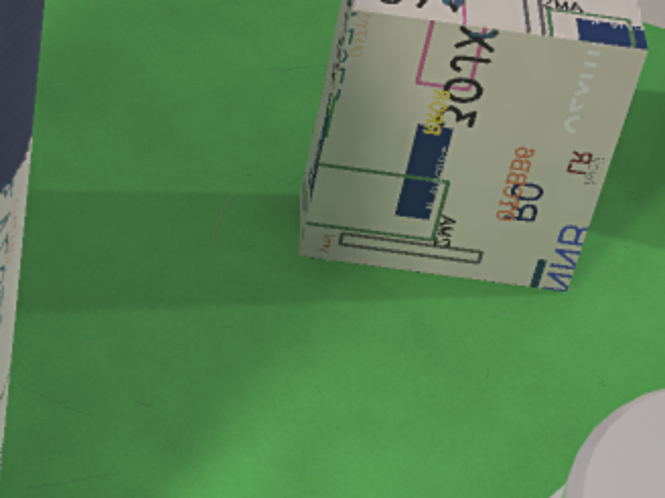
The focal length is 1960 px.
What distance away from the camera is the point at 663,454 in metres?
0.284

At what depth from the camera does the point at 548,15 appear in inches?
19.41

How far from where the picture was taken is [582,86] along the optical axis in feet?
1.632

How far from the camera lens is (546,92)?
49.9cm

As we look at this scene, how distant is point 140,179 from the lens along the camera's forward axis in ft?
1.801

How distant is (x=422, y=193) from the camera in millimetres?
521
